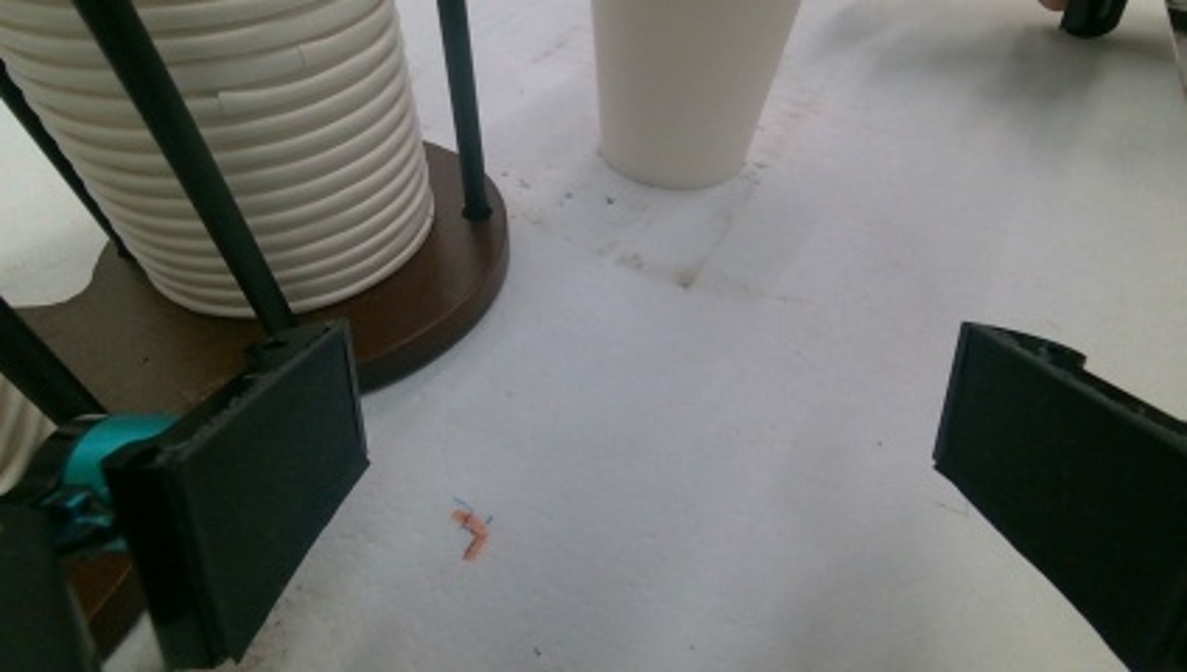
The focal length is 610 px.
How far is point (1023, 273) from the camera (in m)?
0.185
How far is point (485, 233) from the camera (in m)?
0.173
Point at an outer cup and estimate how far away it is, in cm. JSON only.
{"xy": [690, 51], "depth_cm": 17.2}
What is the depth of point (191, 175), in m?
0.099
